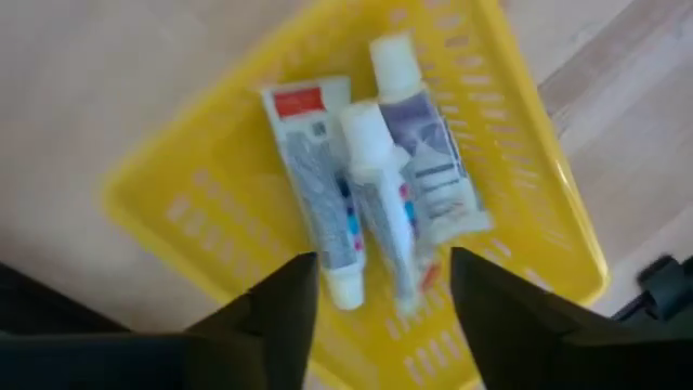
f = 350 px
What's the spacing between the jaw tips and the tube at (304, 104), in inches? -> 2.5
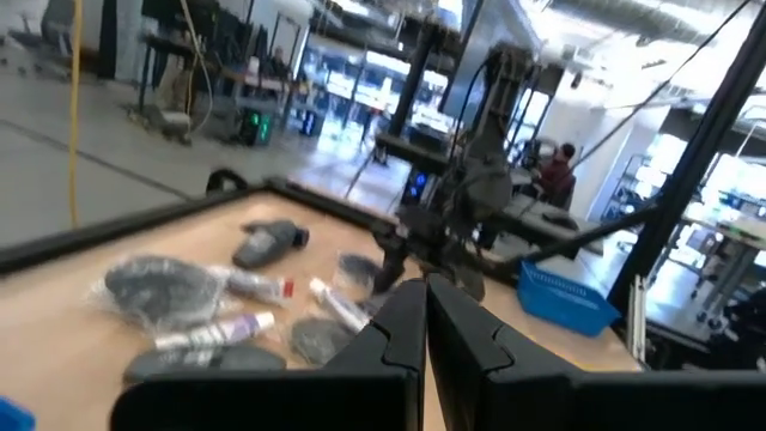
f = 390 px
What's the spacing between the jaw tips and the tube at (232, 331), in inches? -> 11.8
